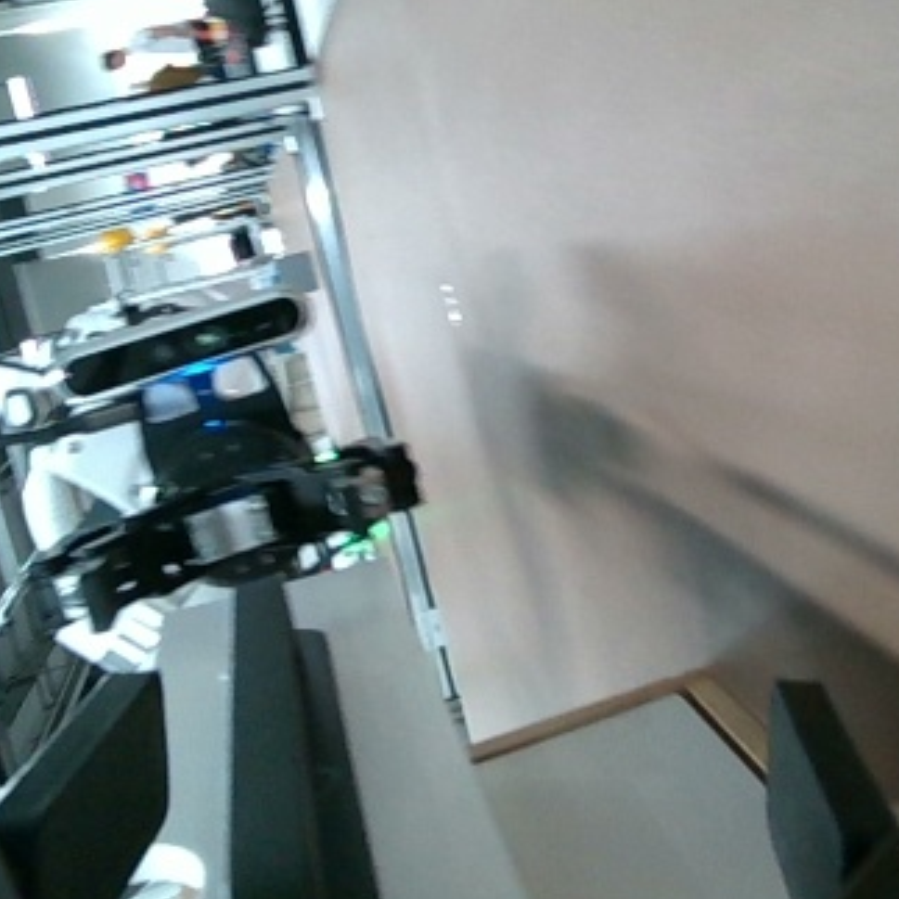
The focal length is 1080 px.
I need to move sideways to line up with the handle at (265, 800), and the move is 53mm to the left.
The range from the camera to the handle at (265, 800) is 247mm.
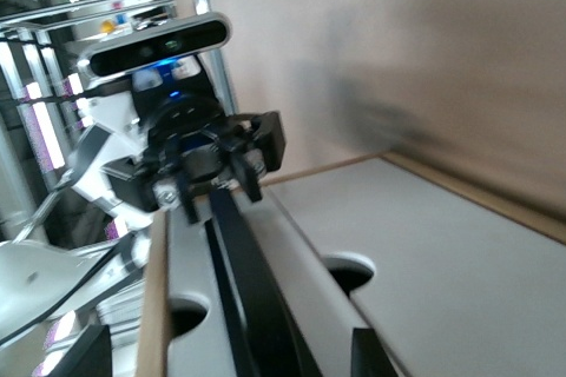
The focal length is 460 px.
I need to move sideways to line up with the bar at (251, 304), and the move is 6mm to the right.
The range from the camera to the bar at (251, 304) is 147mm.
